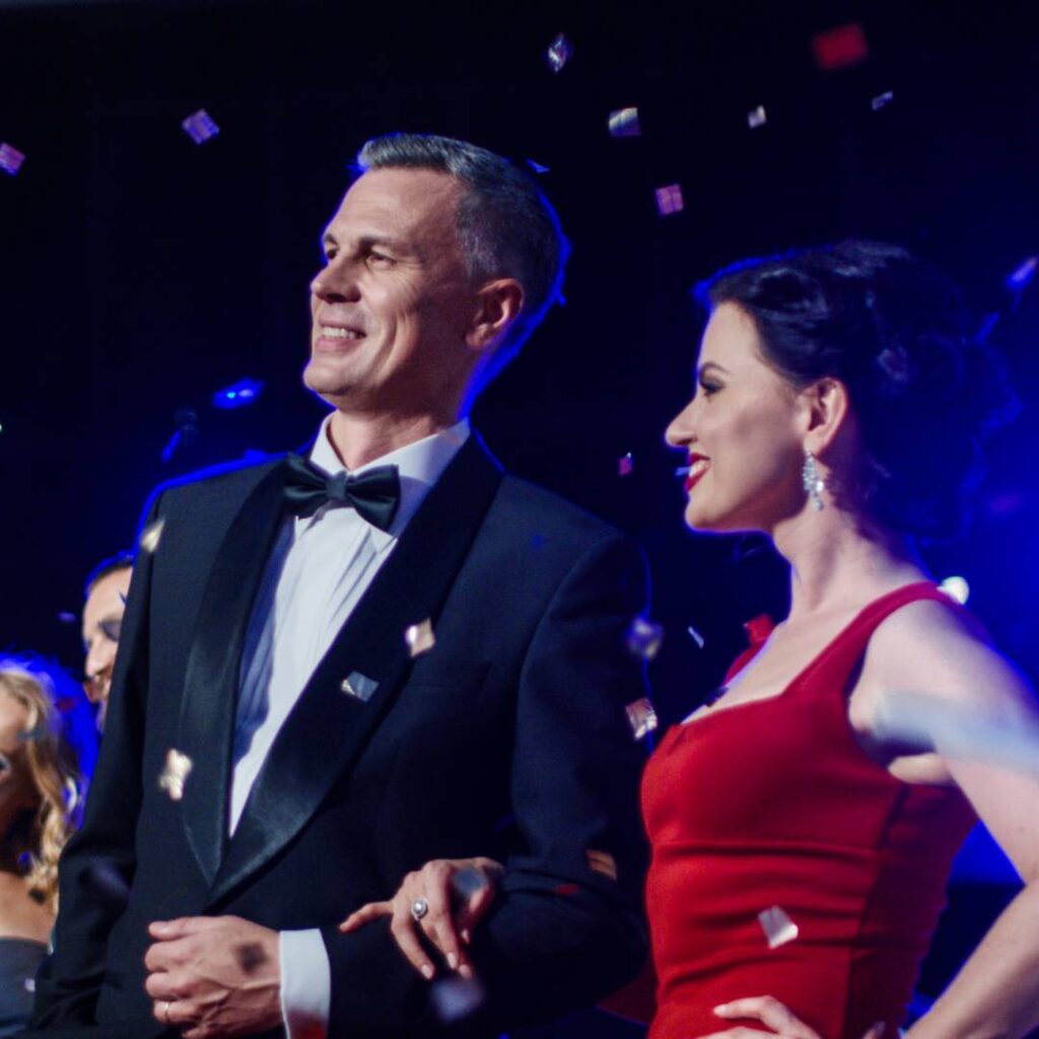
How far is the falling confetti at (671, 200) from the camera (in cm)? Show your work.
Edges: (666, 185), (673, 215)
Real size ~ 3.2 cm
Size in the image = sqrt((673 - 666)**2 + (215 - 185)**2) = 31 px
Focal length ~ 4740 px
Depth = focal length * real size / size in the image = 4740 * 3.2 / 31 = 489.3 cm
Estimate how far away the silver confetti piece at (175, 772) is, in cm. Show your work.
Edges: (184, 753), (169, 799)
Real size ~ 4.2 cm
Size in the image = sqrt((184 - 169)**2 + (799 - 753)**2) = 48 px
Depth = focal length * real size / size in the image = 4740 * 4.2 / 48 = 414.8 cm
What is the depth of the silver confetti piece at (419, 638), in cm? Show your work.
Edges: (405, 645), (434, 633)
Real size ~ 2.8 cm
Size in the image = sqrt((434 - 405)**2 + (645 - 633)**2) = 31 px
Depth = focal length * real size / size in the image = 4740 * 2.8 / 31 = 428.1 cm
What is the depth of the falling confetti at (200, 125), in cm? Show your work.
Edges: (190, 114), (211, 140)
Real size ~ 3.7 cm
Size in the image = sqrt((211 - 190)**2 + (140 - 114)**2) = 33 px
Depth = focal length * real size / size in the image = 4740 * 3.7 / 33 = 531.5 cm
